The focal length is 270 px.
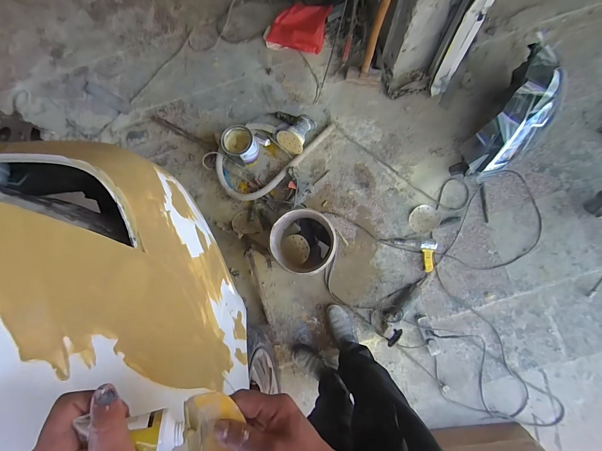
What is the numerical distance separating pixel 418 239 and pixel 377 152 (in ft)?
1.53

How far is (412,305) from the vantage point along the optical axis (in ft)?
3.95

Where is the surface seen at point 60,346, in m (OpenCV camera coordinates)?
(-0.303, 0.152, 0.340)

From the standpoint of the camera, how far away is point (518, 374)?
116.1 cm

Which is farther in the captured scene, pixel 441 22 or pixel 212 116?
pixel 212 116

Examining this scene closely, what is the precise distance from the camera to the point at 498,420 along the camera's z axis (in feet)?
3.77

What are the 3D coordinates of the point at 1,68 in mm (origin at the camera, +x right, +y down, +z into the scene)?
(-1736, -910, 1561)

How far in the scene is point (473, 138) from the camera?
1222 millimetres

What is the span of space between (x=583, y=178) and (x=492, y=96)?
58.0cm

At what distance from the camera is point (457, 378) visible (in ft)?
3.88

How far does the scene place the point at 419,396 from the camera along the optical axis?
1175 millimetres

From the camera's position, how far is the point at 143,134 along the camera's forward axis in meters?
1.44

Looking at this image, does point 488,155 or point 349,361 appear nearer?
point 349,361

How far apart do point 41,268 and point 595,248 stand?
73.93 inches

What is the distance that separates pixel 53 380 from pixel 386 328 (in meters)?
1.13

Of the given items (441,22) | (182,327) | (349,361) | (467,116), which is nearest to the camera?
(182,327)

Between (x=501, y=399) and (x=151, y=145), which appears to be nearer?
(x=501, y=399)

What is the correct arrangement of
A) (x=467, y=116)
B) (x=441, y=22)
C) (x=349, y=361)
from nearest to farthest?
(x=349, y=361)
(x=441, y=22)
(x=467, y=116)

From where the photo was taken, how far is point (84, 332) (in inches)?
14.45

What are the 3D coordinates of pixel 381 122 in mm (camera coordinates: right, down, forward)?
(413, -529, 1389)

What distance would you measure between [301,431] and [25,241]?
40.6 centimetres

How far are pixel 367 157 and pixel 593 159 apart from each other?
1082 millimetres

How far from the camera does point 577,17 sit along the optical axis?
4.742 ft
